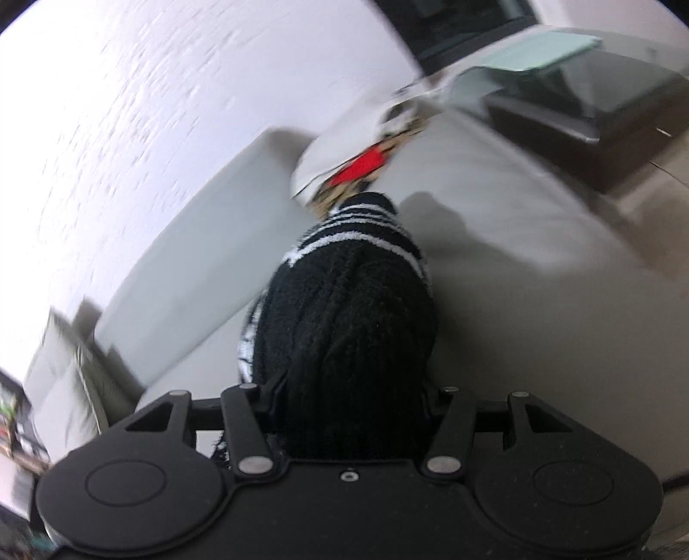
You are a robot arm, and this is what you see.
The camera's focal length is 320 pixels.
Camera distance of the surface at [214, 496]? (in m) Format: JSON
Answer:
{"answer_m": 0.045}
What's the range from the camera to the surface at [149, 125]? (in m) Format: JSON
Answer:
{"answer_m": 0.524}
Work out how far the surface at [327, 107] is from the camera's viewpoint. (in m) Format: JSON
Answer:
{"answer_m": 0.573}
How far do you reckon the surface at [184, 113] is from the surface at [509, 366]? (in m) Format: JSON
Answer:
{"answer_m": 0.715}
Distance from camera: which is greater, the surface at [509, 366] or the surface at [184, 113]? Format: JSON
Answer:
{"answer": "surface at [184, 113]"}
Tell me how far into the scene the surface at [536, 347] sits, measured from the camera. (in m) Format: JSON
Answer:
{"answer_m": 0.184}
